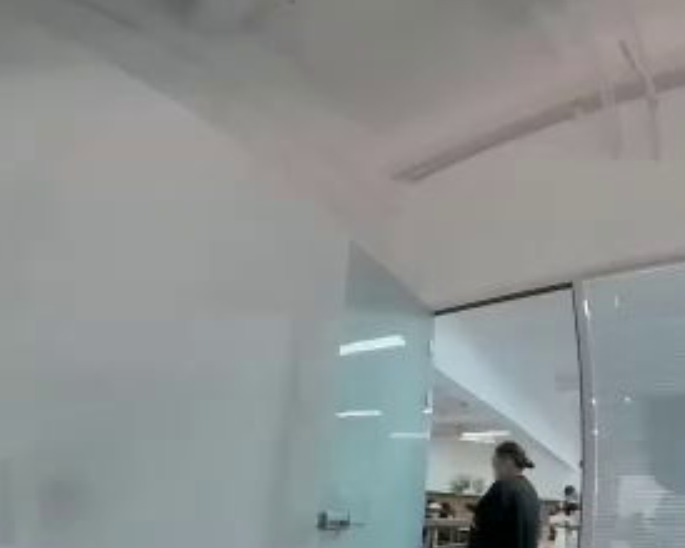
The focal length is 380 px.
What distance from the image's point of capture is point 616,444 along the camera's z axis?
141.6cm

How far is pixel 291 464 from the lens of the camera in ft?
4.475

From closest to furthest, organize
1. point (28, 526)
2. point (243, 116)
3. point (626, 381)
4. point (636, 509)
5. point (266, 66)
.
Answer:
1. point (28, 526)
2. point (636, 509)
3. point (626, 381)
4. point (243, 116)
5. point (266, 66)

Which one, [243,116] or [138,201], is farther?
[243,116]

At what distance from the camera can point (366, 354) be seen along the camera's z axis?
1.860m

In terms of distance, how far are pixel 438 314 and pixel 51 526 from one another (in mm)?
2317

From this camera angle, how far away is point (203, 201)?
1491 mm

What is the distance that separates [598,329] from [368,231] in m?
1.497

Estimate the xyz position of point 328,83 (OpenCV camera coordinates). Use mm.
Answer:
(-77, -1260, 2550)

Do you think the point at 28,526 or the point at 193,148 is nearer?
the point at 28,526

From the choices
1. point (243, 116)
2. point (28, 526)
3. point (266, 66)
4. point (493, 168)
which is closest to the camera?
point (28, 526)

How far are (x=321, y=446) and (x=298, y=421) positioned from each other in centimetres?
16.0

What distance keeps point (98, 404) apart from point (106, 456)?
0.161 metres

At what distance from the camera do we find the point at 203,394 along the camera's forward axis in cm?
120.6

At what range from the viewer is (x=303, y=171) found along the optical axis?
2.256 meters

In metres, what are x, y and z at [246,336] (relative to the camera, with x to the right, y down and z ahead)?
(-0.373, 0.232, 1.429)

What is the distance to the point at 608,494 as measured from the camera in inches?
51.65

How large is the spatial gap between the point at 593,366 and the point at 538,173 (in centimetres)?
130.4

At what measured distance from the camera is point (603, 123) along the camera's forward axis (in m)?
2.266

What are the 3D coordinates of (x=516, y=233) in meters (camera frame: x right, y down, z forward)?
(1.050, -0.281, 2.306)

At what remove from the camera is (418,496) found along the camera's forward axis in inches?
71.16

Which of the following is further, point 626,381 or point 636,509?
point 626,381

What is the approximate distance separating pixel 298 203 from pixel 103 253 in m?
0.990
